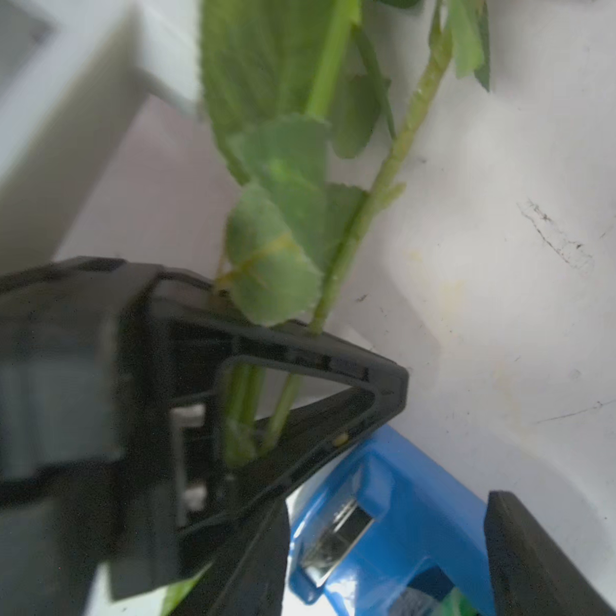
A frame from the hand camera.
Distance from the fingertips to the low leaf @ [465, 60]: 0.125 meters.
